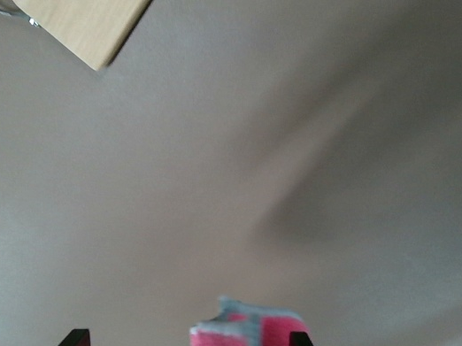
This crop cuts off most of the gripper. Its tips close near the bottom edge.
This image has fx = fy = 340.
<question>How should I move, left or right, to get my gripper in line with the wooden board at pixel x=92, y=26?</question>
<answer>Should be left.</answer>
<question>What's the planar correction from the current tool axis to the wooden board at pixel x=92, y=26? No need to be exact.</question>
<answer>You'd move 0.09 m to the left and 0.20 m up.</answer>
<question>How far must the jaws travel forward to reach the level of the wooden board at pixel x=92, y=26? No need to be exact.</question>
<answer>That'd be 0.15 m.</answer>
